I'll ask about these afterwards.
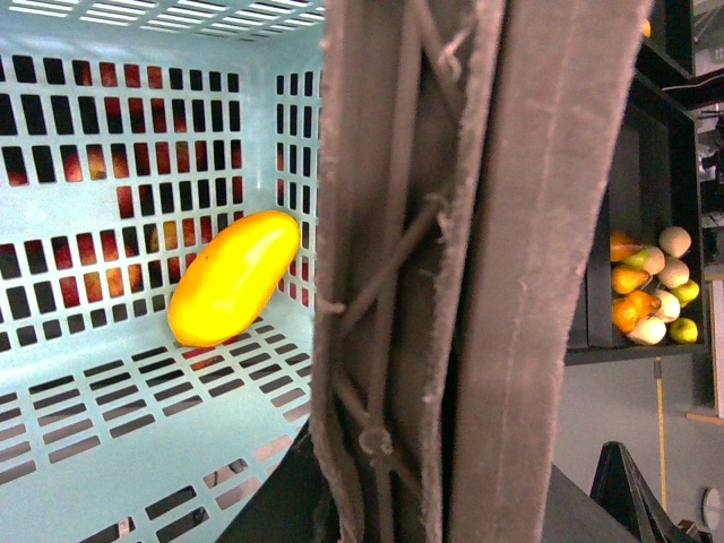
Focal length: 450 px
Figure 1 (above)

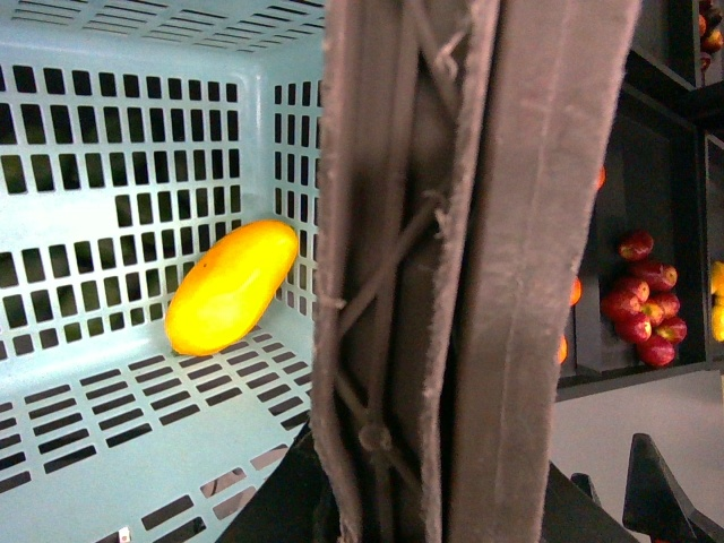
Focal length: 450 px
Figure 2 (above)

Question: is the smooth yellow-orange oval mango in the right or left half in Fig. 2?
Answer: Left.

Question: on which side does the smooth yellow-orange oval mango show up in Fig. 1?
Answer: Left.

